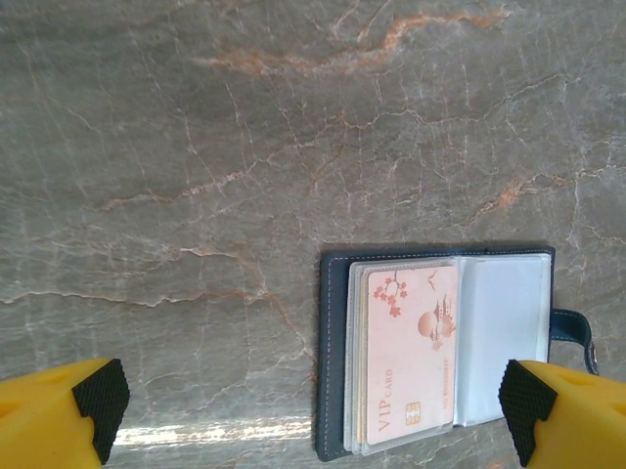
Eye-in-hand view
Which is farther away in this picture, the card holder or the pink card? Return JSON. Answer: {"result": "card holder"}
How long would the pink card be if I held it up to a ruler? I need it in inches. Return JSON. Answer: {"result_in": 3.4}
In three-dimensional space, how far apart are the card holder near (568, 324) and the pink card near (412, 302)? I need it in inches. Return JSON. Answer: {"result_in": 4.9}
